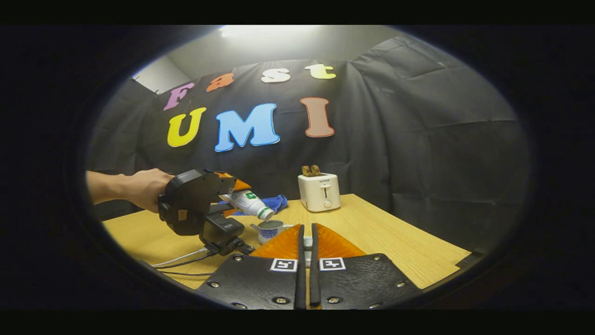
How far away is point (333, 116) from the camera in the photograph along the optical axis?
2.466 feet

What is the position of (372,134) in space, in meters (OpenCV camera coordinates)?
(0.378, -0.213, 0.670)

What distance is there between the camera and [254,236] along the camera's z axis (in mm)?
366

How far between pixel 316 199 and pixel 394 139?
47.4 centimetres

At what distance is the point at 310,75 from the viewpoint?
784 mm

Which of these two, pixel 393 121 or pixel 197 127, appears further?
pixel 197 127

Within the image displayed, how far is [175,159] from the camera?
0.67m

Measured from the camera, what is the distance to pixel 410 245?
0.641 feet

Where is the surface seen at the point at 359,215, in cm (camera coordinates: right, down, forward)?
(19.3, 16.1, 42.7)

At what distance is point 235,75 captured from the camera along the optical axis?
0.79 m

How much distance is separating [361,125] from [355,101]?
18.4 cm

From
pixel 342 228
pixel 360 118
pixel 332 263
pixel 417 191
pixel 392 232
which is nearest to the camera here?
pixel 332 263

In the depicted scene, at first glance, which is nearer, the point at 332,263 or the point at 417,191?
the point at 332,263

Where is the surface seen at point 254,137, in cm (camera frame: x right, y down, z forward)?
(-22.9, -20.4, 73.0)

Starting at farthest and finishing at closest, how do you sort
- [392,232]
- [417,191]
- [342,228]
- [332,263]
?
[417,191], [342,228], [392,232], [332,263]

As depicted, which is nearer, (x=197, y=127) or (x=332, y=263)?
(x=332, y=263)

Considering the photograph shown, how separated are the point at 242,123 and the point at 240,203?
61.0 cm

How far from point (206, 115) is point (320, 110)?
710mm

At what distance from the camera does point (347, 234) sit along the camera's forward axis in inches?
12.58

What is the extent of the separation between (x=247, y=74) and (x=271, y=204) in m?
0.99

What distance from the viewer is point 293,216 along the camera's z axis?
519mm

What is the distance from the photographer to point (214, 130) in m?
0.73

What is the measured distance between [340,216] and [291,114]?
61.9 cm
